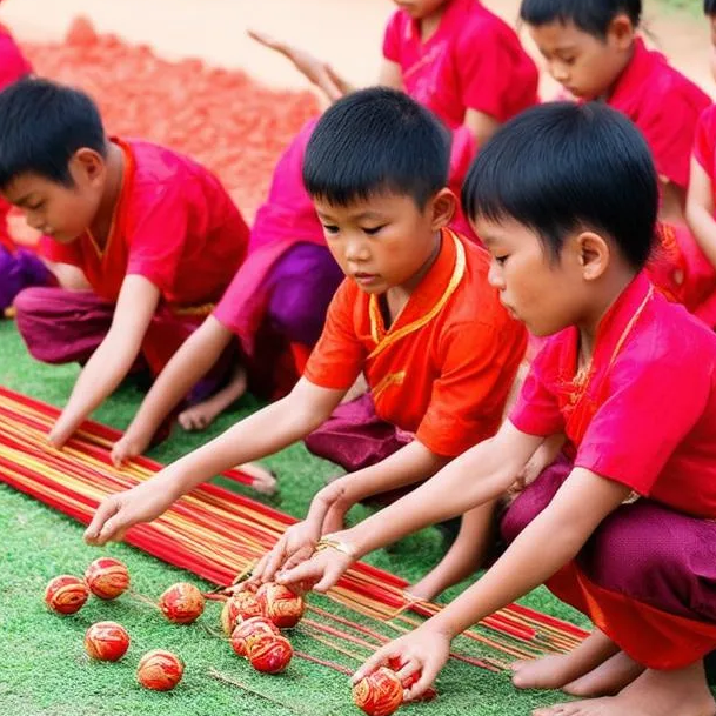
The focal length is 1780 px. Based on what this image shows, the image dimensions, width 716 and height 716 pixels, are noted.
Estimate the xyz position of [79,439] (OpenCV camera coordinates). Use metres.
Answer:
(-0.72, 0.21, 4.55)

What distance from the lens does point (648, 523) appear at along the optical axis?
3116mm

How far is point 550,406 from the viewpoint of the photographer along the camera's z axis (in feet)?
10.9

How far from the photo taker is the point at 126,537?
13.1 feet

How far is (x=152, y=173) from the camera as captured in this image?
474 cm

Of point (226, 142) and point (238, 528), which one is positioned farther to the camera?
point (226, 142)

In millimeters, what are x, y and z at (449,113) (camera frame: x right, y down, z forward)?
(272, -726, 5309)

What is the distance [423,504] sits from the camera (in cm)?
341

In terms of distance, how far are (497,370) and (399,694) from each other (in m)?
0.81

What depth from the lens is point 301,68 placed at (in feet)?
17.3

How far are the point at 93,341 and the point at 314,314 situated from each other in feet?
2.30

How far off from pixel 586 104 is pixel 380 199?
1.78 feet

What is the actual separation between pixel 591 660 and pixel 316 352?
35.7 inches

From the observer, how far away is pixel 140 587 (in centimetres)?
379

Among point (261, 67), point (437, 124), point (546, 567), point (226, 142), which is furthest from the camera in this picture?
point (261, 67)

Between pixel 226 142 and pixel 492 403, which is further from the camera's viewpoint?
pixel 226 142

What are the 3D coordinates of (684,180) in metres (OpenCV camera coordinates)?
(0.87, -0.47, 4.78)

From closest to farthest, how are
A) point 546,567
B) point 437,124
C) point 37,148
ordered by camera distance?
1. point 546,567
2. point 437,124
3. point 37,148

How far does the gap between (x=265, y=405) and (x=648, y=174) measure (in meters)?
2.36

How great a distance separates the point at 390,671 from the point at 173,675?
0.41 meters

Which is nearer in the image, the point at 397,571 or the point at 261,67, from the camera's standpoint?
the point at 397,571

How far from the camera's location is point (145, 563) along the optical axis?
393cm

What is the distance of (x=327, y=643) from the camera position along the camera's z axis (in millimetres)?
3547
